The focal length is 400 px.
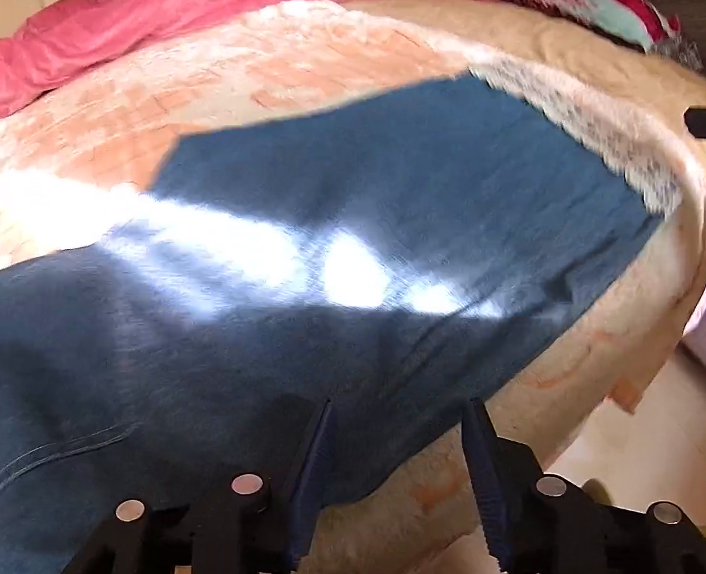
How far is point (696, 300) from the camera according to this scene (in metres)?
0.25

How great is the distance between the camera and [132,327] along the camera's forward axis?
0.501 feet

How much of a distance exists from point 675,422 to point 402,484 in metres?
0.73

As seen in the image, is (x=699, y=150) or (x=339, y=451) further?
(x=699, y=150)

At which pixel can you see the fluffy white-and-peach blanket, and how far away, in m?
[332,50], 0.433 m

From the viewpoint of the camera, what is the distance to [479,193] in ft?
0.67

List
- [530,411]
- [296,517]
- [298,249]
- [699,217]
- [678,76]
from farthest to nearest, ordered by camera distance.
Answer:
[678,76], [699,217], [298,249], [530,411], [296,517]

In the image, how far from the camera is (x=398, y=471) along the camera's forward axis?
137 millimetres

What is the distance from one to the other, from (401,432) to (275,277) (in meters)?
0.08

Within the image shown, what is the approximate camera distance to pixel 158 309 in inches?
6.30

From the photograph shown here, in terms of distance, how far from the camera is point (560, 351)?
0.17 metres

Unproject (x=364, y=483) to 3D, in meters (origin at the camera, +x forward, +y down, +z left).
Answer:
(0.129, 0.069, -0.003)

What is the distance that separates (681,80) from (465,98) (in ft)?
2.13

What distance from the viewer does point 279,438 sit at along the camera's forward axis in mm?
128

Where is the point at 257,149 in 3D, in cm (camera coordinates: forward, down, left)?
(24.0, -8.8, 6.2)

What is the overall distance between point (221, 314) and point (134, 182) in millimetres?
171

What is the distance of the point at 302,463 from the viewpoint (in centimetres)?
8.7

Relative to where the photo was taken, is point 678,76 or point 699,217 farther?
point 678,76
